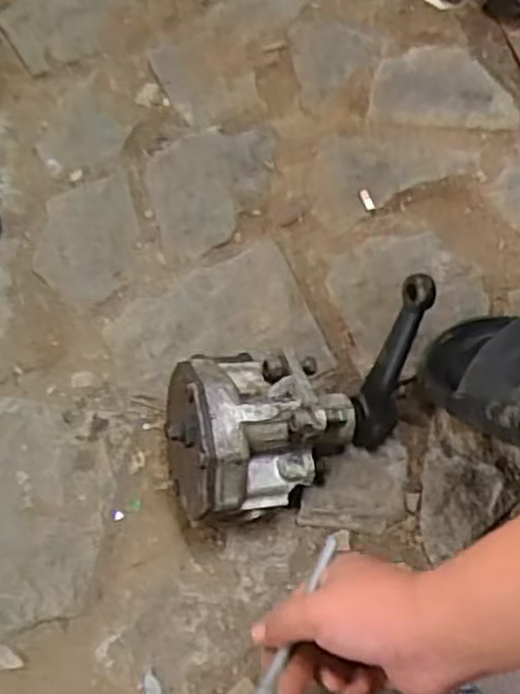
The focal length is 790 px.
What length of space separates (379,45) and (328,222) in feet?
0.85

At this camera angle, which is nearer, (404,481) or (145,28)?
(404,481)

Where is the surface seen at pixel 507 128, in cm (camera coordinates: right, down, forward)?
(26.9, -23.7, 85.9)

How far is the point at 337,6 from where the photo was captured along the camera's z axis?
0.99 metres

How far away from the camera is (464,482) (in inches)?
26.57

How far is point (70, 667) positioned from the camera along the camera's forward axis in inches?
26.01

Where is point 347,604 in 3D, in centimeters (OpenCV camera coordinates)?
(5.1, 14.9, 44.5)

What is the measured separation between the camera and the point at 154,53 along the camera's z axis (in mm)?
984

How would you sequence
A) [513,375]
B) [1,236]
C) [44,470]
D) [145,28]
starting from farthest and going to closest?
[145,28] → [1,236] → [44,470] → [513,375]

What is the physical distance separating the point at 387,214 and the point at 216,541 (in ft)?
1.24

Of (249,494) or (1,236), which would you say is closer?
(249,494)

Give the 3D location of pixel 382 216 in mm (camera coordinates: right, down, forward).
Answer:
(128, -135, 827)

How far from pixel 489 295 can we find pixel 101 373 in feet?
1.29

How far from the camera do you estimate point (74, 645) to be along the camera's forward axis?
66.8 cm

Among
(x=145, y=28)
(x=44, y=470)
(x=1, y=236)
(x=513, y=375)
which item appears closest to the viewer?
(x=513, y=375)

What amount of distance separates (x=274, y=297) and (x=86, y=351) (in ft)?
0.65

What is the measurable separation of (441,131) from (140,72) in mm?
366

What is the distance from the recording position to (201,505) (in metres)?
0.63

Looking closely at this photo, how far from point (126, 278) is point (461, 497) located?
409 millimetres

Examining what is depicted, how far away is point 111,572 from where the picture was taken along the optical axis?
0.69 meters

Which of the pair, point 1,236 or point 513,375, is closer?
point 513,375

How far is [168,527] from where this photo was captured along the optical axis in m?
0.71

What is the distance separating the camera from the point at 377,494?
686 mm
